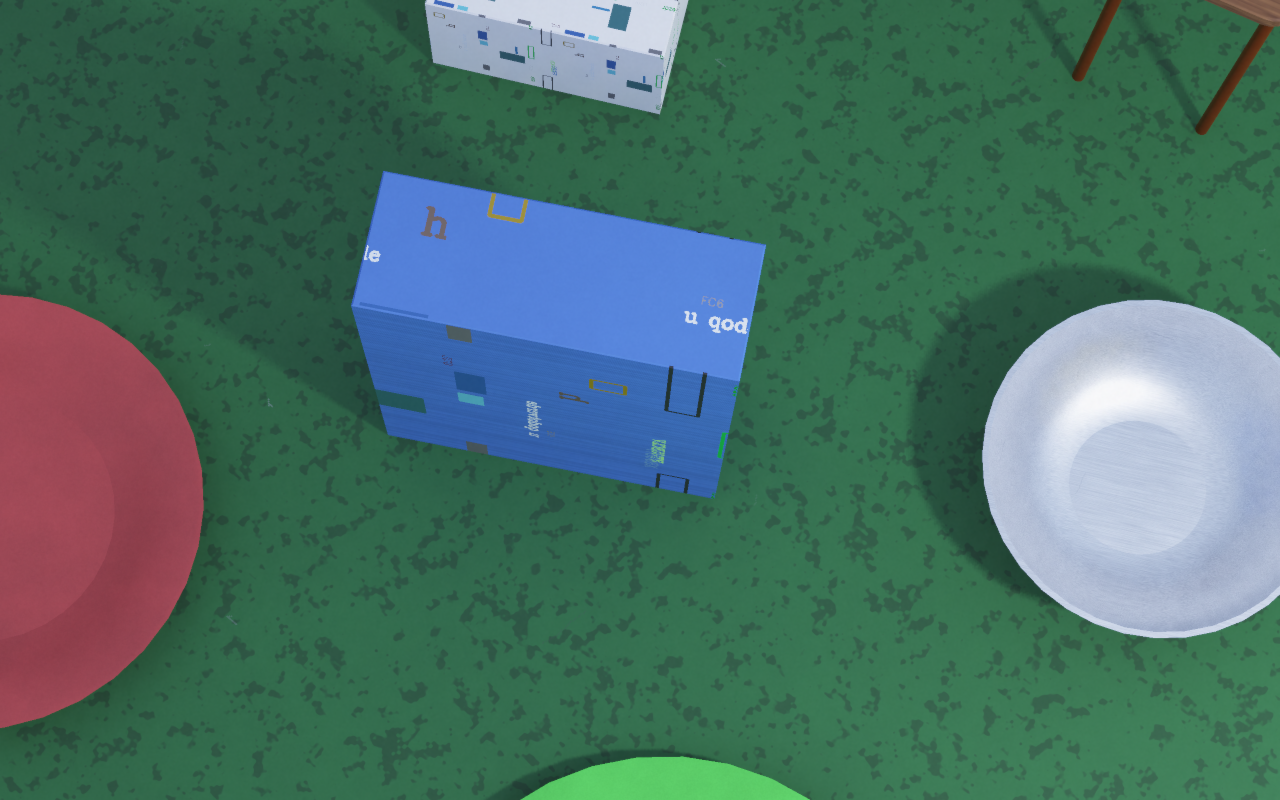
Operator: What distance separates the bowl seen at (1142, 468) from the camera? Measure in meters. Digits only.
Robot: 1.33
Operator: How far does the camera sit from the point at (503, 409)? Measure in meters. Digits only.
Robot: 1.23
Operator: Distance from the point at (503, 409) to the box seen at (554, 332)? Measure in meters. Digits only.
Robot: 0.13
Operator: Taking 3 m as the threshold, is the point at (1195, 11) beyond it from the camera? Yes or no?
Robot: No
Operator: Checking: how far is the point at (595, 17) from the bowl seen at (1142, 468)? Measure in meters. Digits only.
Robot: 0.36
